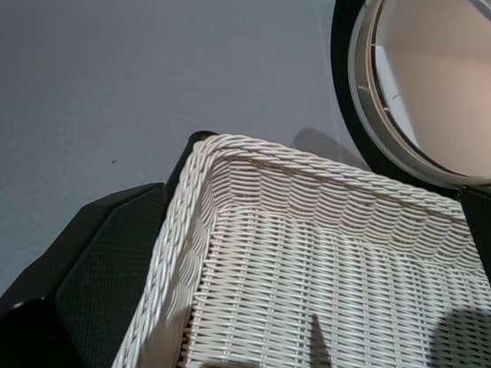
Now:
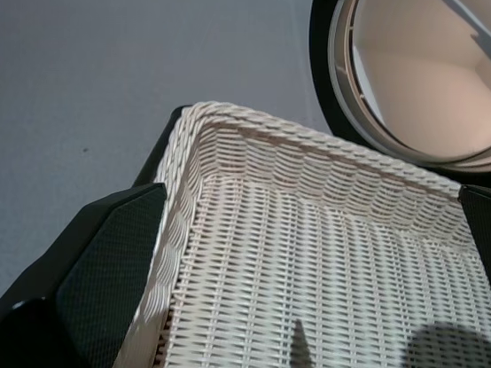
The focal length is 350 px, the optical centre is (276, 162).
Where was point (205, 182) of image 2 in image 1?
[219, 213]
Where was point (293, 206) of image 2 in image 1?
[309, 235]
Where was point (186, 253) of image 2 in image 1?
[199, 288]
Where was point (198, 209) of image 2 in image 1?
[211, 242]
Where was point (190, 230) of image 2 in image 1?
[204, 265]
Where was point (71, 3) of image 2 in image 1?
[101, 16]
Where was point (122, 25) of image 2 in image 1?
[149, 34]
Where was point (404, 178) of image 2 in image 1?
[426, 208]
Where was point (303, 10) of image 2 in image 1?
[329, 11]
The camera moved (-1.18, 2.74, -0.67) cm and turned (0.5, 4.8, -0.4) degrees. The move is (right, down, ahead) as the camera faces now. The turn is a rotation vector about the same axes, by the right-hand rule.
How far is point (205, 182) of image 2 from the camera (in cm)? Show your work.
Match in image 1: (219, 213)
Lens distortion: small
Without the rotation = (219, 213) rotated by (-0.5, -4.8, 0.4) degrees = (188, 217)
Shift in y = 217 - 182 = 35 px
Pixels from centre = 217 - 162 = 55 px
Depth = (focal length * move down - pixels from centre * move ahead) / shift = (350 * 2.74 - 55 * (-0.67)) / 35 = (959 - (-36.85)) / 35 = 995.85 / 35 = 28.5 cm
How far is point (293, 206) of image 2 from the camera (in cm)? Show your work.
Match in image 1: (309, 235)
Lens distortion: small
Without the rotation = (309, 235) rotated by (-0.5, -4.8, 0.4) degrees = (279, 238)
Shift in y = 238 - 206 = 32 px
Pixels from centre = 238 - 162 = 76 px
Depth = (focal length * move down - pixels from centre * move ahead) / shift = (350 * 2.74 - 76 * (-0.67)) / 32 = (959 - (-50.92)) / 32 = 1009.92 / 32 = 31.6 cm
